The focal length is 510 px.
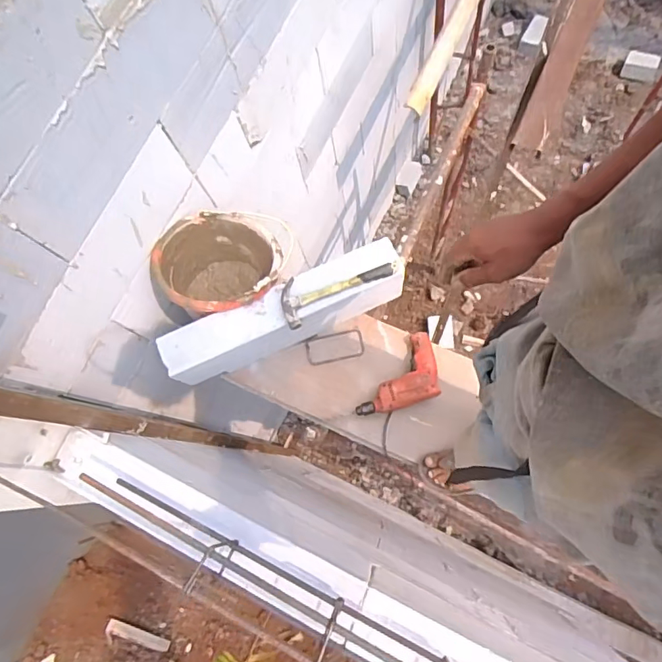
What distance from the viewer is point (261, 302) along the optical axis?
3.762 feet

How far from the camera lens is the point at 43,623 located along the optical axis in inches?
81.34

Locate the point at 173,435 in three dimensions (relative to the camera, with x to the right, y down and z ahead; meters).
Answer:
(-0.390, 0.260, 1.254)

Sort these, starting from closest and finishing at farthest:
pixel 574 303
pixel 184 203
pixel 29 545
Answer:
pixel 574 303 → pixel 184 203 → pixel 29 545

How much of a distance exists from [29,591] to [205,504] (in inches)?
69.51

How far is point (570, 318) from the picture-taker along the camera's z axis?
374 mm

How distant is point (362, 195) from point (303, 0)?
1.263 m

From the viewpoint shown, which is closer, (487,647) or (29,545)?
(487,647)

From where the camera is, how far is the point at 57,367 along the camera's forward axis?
1037 mm

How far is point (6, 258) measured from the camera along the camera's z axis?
81.5 cm

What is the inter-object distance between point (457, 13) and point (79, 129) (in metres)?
1.264

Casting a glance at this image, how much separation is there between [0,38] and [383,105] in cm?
182.9

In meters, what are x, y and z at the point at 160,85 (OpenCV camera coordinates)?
(-0.332, -0.478, 0.985)

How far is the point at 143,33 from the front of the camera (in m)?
0.884

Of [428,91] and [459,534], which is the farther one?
[459,534]

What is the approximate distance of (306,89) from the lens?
153.0cm

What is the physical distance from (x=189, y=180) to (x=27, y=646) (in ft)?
6.567

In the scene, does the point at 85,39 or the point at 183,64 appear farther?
the point at 183,64

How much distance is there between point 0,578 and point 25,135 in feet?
6.462

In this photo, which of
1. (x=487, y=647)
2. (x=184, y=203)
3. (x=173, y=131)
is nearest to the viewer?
(x=487, y=647)

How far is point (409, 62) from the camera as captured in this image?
219.5cm

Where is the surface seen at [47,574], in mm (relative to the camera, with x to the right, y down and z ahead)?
(-1204, 1036, 2152)

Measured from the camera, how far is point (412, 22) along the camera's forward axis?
6.725 ft
